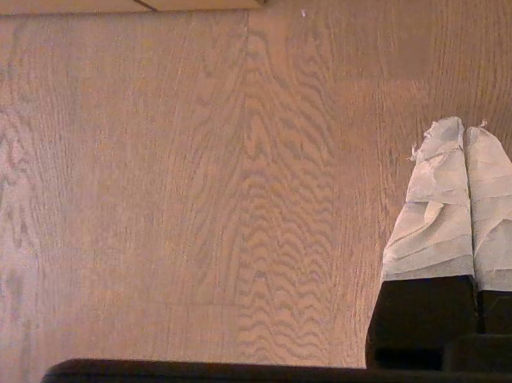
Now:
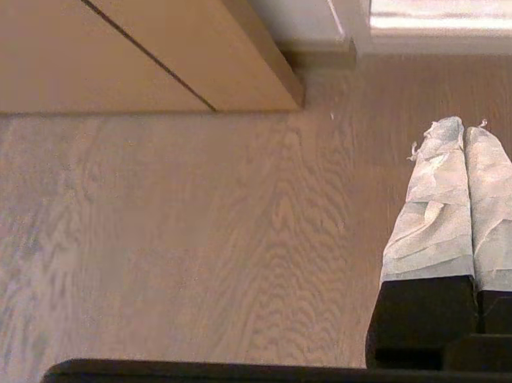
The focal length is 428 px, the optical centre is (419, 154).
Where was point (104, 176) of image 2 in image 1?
[38, 95]
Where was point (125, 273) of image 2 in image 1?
[88, 207]
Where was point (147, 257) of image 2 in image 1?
[109, 189]
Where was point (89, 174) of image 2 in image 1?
[19, 93]
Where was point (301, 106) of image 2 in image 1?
[263, 4]
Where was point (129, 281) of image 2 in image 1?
[95, 215]
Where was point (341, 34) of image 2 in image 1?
out of view
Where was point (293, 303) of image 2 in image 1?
[278, 235]
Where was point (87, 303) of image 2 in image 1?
[54, 239]
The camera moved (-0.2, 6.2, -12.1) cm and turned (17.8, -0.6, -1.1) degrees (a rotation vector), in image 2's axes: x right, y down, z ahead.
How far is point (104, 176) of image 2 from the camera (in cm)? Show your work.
Match in image 1: (38, 95)
Lens distortion: too large to triangulate
Depth by eye ≈ 77.4 cm
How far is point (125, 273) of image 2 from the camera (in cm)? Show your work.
Match in image 1: (88, 207)
Lens distortion: too large to triangulate
Depth by eye ≈ 71.5 cm
